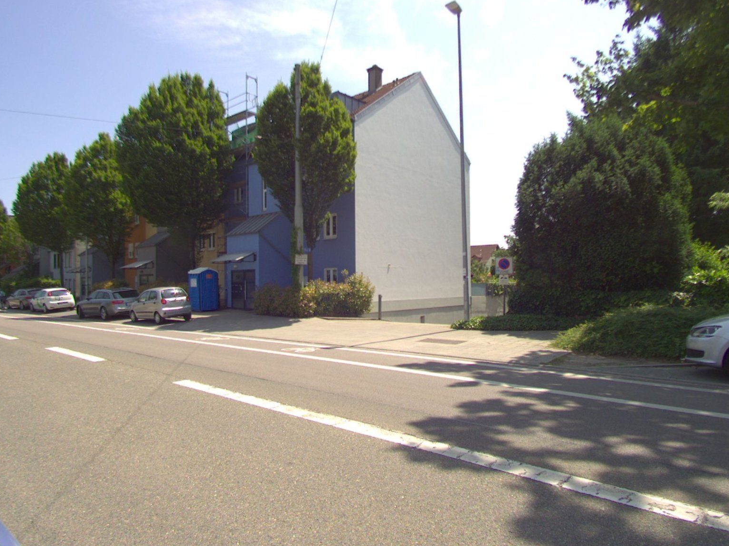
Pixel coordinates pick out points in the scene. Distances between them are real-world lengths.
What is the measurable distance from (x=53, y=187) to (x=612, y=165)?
43037 mm

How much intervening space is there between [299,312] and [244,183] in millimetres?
10959

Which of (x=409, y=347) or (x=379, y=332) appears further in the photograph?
(x=379, y=332)

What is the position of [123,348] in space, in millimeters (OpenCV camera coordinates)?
(-5706, 1739, 11059)

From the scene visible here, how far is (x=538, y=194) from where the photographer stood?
14.9 m

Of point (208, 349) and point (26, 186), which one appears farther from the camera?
point (26, 186)

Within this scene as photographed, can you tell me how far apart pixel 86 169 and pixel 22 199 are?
454 inches

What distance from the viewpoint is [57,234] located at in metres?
40.0

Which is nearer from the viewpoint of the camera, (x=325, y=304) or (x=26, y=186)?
(x=325, y=304)

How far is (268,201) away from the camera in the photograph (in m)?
25.7

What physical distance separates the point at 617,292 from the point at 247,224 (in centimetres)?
1843

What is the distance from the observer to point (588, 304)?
14589 mm

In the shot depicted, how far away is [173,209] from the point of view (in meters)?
25.3

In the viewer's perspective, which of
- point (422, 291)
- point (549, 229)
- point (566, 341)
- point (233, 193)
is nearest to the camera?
point (566, 341)

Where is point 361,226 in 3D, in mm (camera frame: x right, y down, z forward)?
(-156, -2241, 23345)

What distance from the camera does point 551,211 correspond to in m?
14.5

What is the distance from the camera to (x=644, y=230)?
44.8ft

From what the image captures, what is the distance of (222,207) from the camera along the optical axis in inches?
1200

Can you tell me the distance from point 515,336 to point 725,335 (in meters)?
5.87

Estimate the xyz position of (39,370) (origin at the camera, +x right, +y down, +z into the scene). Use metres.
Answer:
(-5.55, 1.62, 7.91)

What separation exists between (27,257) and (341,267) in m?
51.1

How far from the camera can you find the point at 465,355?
10.4 m

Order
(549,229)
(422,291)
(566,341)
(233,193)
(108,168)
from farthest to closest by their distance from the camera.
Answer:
(108,168) > (233,193) > (422,291) > (549,229) > (566,341)
